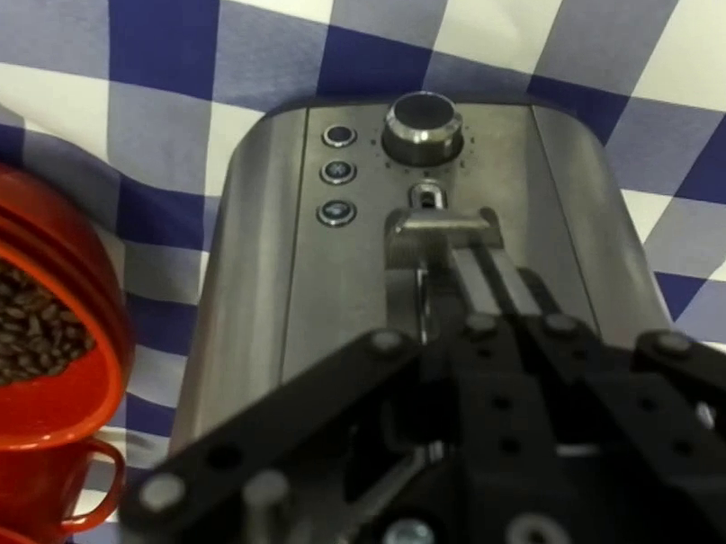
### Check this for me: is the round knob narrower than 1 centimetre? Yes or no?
No.

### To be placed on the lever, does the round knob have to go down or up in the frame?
down

